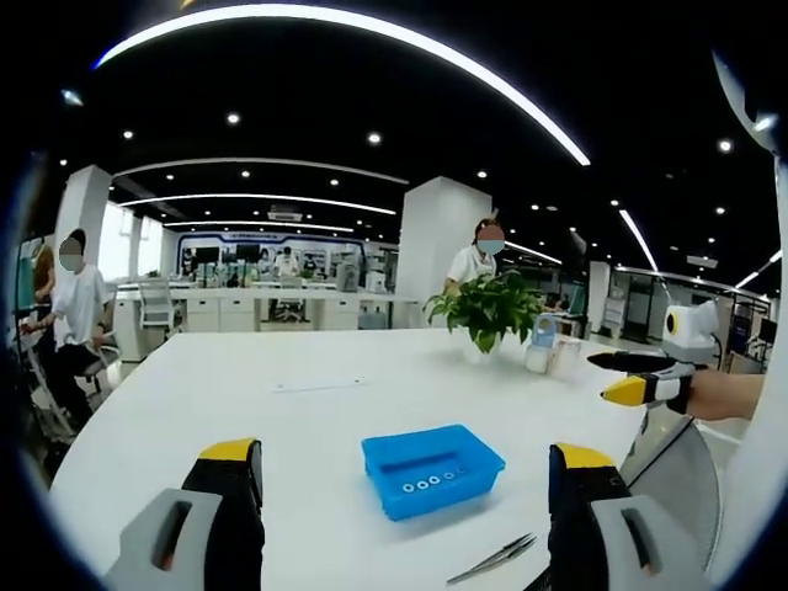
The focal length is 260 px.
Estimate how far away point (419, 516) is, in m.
0.25
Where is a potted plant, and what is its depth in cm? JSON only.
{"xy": [494, 307], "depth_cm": 75.4}
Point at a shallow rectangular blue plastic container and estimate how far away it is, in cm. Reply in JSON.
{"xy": [450, 454], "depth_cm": 37.7}
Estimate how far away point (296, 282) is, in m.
4.06
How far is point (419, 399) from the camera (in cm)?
58.6
